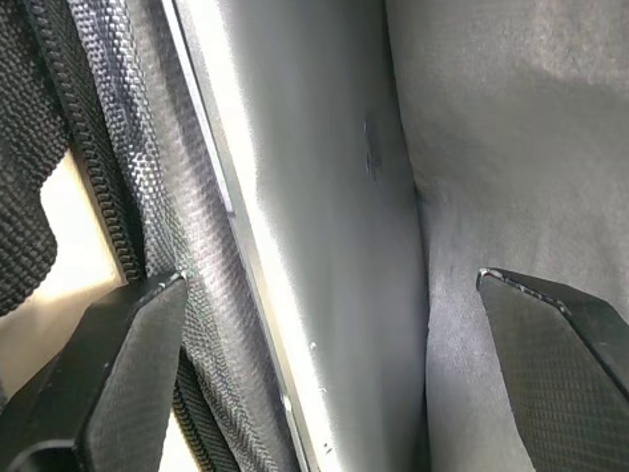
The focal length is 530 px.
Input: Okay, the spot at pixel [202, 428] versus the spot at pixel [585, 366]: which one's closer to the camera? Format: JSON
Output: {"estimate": "spot at pixel [585, 366]"}
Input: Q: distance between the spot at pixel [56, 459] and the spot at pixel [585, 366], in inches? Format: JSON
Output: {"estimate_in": 2.7}
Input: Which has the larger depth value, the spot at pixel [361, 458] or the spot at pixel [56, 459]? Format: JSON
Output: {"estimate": "spot at pixel [361, 458]"}
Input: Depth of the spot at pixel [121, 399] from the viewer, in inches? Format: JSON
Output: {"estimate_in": 2.8}
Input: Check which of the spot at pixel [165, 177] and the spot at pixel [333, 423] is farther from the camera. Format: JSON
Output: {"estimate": "spot at pixel [333, 423]"}
